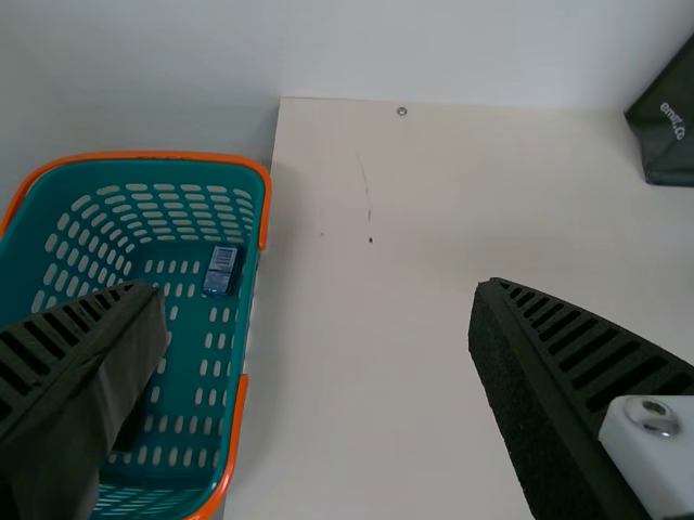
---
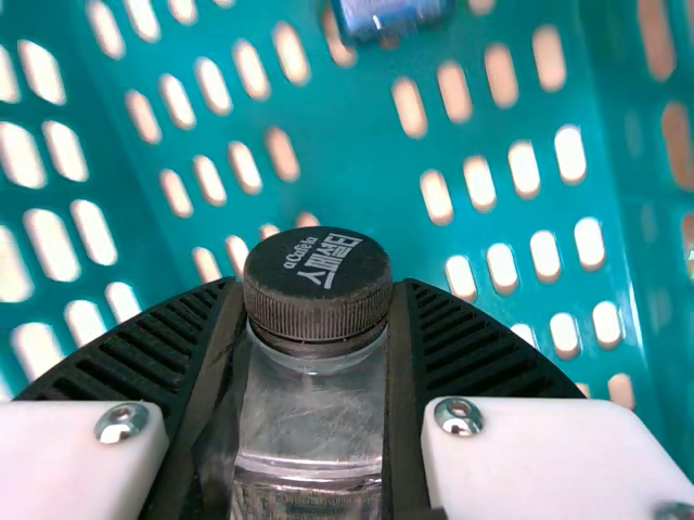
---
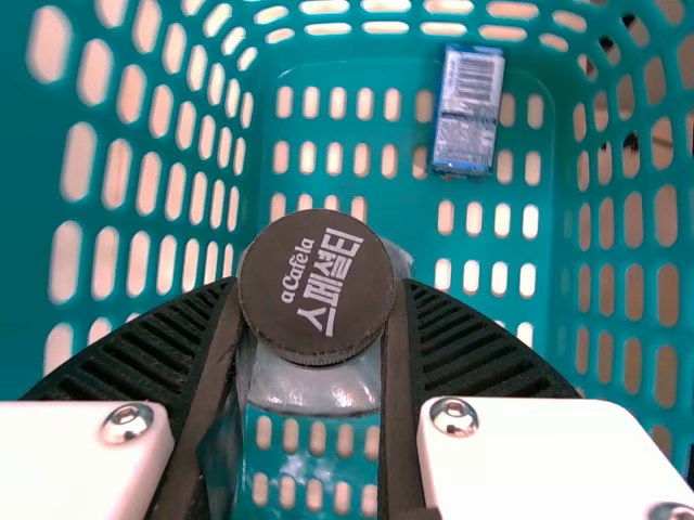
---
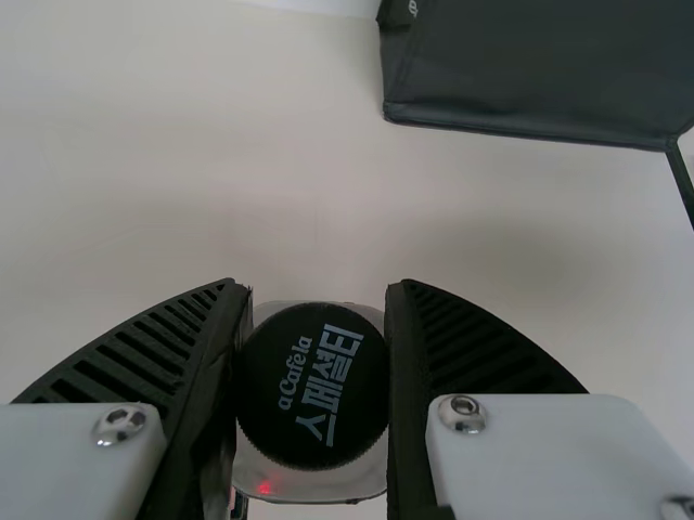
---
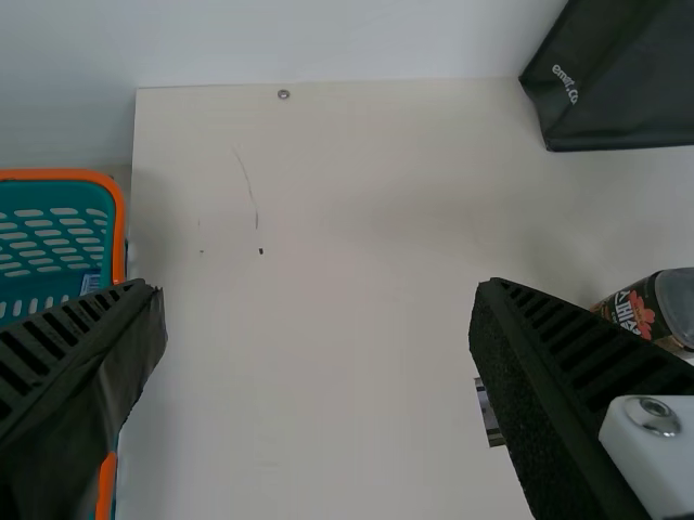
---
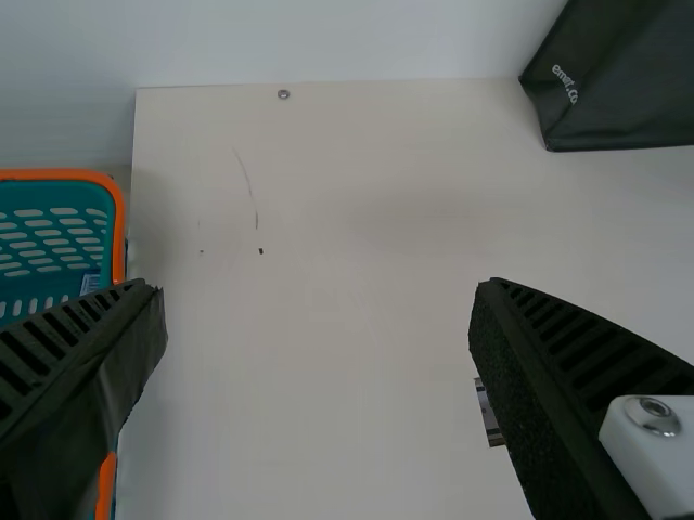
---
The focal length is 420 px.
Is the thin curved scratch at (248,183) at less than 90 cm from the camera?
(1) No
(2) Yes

(2) Yes

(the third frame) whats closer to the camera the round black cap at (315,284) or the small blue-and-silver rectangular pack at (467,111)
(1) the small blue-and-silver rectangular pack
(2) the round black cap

(2) the round black cap

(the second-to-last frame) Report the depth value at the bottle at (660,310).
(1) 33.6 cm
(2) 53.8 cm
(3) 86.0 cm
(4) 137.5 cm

(1) 33.6 cm

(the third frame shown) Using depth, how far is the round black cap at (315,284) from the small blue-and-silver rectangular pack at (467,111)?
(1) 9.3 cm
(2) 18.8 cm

(2) 18.8 cm

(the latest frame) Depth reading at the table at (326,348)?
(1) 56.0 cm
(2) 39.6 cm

(2) 39.6 cm

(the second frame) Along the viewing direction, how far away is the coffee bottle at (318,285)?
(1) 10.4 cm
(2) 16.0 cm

(1) 10.4 cm

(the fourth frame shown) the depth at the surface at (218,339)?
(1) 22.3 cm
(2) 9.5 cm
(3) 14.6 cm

(2) 9.5 cm

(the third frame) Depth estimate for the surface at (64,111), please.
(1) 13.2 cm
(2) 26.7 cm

(1) 13.2 cm

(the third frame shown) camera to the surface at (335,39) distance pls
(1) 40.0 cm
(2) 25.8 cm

(2) 25.8 cm

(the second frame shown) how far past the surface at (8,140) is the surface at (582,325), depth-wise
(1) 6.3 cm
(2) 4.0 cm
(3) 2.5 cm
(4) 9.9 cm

(2) 4.0 cm

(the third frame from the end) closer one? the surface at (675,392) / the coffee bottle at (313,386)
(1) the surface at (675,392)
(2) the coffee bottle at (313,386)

(2) the coffee bottle at (313,386)

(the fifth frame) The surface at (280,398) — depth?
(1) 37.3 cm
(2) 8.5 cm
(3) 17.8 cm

(1) 37.3 cm

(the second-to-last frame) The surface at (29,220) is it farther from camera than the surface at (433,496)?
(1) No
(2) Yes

(2) Yes

